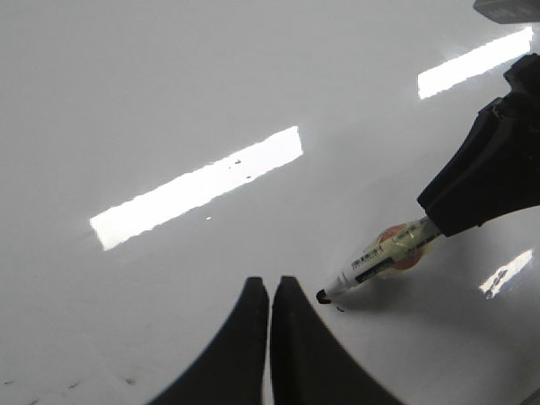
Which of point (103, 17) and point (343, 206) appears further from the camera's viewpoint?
point (103, 17)

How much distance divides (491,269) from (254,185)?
0.635ft

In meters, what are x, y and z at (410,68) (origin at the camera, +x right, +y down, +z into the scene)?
(0.140, -0.133, 0.436)

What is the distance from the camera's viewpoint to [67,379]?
255mm

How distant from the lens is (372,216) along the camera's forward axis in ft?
1.14

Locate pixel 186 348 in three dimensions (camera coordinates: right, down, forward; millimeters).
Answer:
(-51, 89, 276)

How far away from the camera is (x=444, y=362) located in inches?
11.96

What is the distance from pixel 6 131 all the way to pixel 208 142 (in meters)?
0.14

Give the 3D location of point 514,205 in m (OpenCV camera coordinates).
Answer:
(0.127, 0.001, 0.233)

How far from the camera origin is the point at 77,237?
293mm

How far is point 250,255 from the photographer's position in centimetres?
31.2

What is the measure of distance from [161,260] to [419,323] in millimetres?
182

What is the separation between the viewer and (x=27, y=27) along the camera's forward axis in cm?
36.4

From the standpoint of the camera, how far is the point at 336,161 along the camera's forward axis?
0.36 meters

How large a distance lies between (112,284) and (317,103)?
0.743ft

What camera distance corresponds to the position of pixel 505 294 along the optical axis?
33.9 cm

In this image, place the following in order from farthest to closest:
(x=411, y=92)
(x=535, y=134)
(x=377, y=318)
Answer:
(x=411, y=92) → (x=377, y=318) → (x=535, y=134)

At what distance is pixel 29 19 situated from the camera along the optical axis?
369 millimetres

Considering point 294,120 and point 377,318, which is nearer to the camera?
point 377,318

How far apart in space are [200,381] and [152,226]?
24.8 centimetres

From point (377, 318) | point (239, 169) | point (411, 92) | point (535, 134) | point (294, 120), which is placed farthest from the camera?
point (411, 92)
